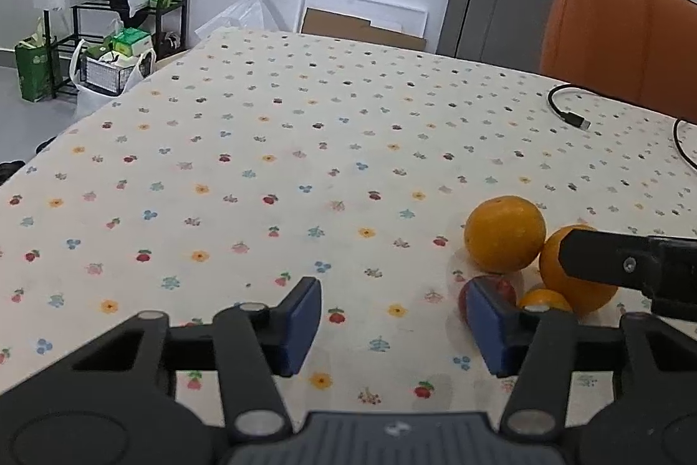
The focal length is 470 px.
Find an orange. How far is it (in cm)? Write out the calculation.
Location: (507, 229)
Edges: (464, 243), (544, 225)
Size in the image = sqrt((544 - 464)^2 + (243 - 225)^2) = 82 px
Actual size: about 3.9 cm
Distance from the camera = focal length * actual size / size in the image = 470 * 3.9 / 82 = 22.4 cm
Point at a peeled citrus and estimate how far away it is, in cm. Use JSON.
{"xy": [545, 294], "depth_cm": 18.3}
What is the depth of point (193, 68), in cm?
35.2
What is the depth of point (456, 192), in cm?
27.5
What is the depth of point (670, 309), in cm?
10.9
